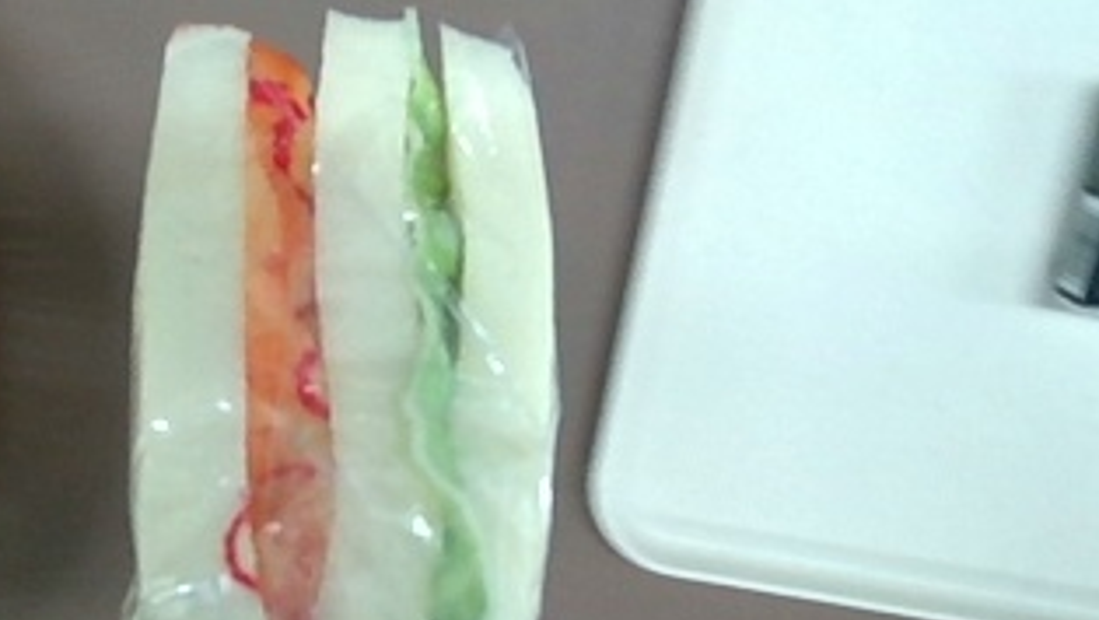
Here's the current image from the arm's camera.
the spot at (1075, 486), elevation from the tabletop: 0cm
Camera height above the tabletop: 45cm
